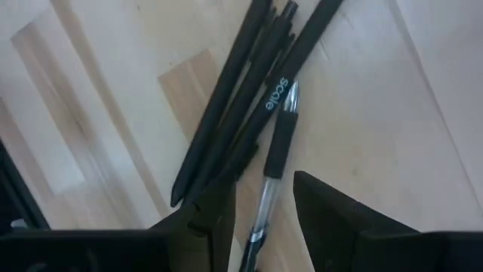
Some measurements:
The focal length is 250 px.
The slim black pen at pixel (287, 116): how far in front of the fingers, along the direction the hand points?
~34 mm
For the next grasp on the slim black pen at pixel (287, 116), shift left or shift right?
right
